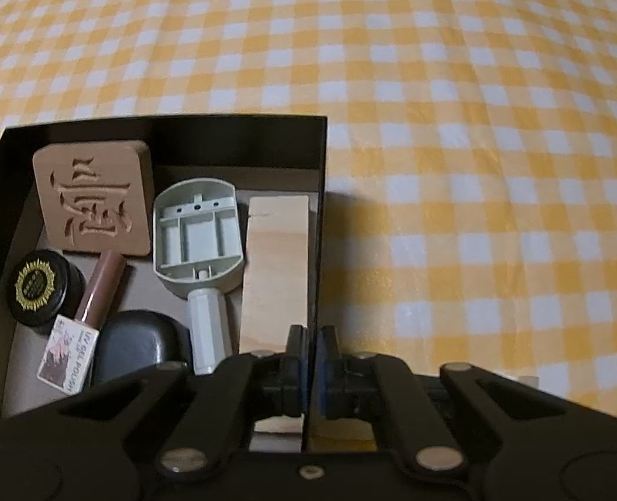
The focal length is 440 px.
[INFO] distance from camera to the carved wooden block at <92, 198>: 8.8 inches.
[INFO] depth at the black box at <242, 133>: 8.4 inches.
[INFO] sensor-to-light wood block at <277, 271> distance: 8.6 inches.
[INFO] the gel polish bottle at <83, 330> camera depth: 8.1 inches.
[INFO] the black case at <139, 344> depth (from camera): 7.7 inches.
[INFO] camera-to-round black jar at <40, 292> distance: 8.6 inches.
